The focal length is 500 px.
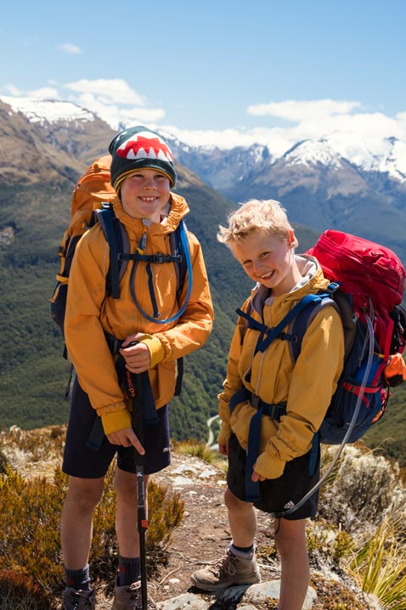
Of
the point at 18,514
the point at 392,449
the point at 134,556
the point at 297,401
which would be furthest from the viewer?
the point at 392,449

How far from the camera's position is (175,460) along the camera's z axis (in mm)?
6568

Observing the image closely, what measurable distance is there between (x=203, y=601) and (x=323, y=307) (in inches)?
84.1

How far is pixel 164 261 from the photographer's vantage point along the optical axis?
2837 mm

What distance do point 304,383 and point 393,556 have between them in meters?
2.39

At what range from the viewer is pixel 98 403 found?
8.76 ft

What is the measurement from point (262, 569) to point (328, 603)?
1.93 ft

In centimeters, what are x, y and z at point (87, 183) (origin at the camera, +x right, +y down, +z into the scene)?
(-73, -77, 315)

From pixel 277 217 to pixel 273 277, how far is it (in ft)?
1.05

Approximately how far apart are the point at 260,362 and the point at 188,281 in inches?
25.6

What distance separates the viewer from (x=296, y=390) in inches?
100

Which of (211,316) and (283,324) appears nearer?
(283,324)

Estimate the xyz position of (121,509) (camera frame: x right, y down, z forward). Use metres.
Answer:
(-0.50, 1.24, 3.00)

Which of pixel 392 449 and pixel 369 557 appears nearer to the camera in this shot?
pixel 369 557

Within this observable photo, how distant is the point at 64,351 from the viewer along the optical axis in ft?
10.4

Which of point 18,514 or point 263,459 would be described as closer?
point 263,459

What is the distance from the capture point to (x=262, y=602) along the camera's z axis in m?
3.18

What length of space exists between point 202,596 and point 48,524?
47.7 inches

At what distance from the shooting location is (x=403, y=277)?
2777 millimetres

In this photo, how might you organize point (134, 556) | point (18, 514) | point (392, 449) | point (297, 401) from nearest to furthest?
point (297, 401) → point (134, 556) → point (18, 514) → point (392, 449)

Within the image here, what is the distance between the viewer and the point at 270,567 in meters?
3.65

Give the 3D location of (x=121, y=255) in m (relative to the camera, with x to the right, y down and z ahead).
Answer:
(-0.45, -0.27, 2.72)

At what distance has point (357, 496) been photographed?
5.33 meters
